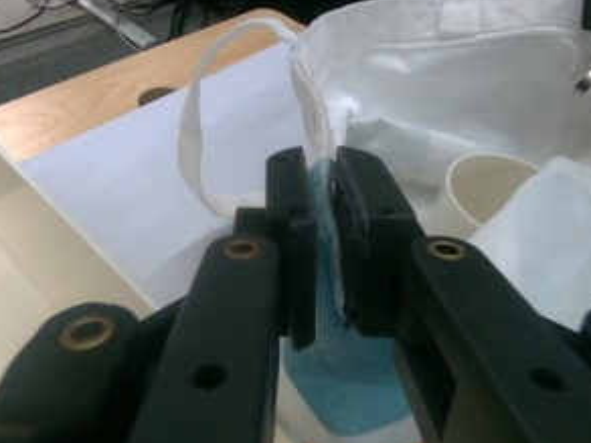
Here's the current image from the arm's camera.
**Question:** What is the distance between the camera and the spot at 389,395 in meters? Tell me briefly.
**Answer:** Roughly 0.112 metres.

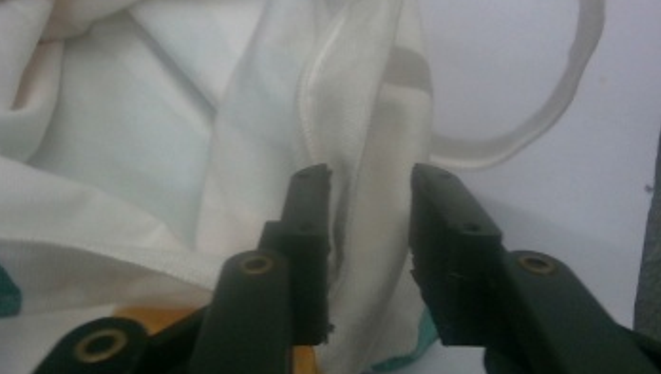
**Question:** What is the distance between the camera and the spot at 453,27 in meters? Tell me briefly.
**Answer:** Roughly 0.253 metres.

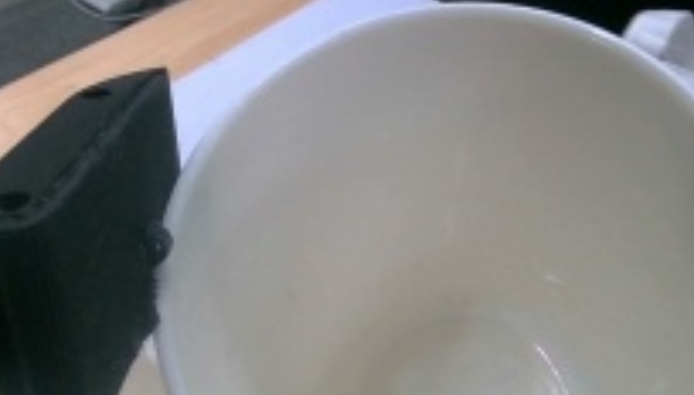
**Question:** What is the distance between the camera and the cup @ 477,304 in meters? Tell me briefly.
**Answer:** Roughly 0.130 metres.

